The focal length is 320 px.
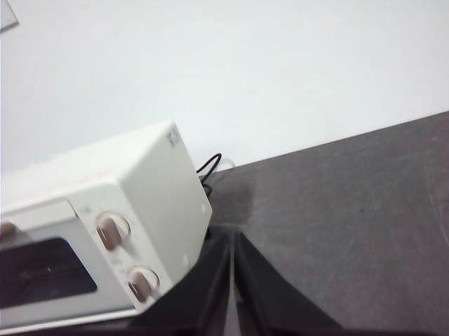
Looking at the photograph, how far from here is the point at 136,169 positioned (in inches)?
13.84

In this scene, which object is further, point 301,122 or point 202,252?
point 301,122

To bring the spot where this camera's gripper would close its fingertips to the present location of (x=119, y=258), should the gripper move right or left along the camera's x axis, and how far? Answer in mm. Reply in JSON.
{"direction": "left", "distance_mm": 124}

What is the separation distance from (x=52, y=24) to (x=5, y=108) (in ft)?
0.808

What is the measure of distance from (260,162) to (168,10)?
0.381 meters

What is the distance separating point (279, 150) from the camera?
0.743 metres

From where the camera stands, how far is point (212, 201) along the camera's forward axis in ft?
2.148

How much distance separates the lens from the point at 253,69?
67.1 cm

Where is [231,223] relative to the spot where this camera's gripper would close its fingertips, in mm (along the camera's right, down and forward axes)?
(1, 71, 434)

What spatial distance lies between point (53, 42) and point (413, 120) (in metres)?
0.793

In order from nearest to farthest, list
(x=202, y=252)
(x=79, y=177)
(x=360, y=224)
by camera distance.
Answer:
1. (x=79, y=177)
2. (x=360, y=224)
3. (x=202, y=252)

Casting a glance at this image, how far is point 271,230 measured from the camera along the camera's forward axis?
49.8cm

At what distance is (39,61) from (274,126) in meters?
0.544

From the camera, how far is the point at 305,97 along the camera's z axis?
0.685 m

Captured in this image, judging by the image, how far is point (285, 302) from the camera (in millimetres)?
74

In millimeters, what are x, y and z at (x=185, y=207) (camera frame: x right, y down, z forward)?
(-63, 58, 450)

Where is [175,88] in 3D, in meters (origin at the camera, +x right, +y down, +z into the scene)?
(-0.122, -0.177, 0.704)

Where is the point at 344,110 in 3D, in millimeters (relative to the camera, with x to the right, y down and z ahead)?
(249, -124, 688)

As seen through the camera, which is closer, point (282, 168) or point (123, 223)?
point (123, 223)

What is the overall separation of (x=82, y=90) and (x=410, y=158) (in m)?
0.691

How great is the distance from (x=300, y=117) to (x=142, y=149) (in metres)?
0.421

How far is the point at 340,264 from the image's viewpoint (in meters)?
0.392

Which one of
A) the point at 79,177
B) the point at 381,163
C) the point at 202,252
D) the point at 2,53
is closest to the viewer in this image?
the point at 79,177

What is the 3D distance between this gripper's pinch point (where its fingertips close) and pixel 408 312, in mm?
276

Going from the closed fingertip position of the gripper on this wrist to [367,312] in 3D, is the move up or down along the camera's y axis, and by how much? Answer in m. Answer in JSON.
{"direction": "down", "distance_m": 0.118}

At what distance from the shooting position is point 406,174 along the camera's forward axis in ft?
1.682

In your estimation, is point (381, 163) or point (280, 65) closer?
point (381, 163)
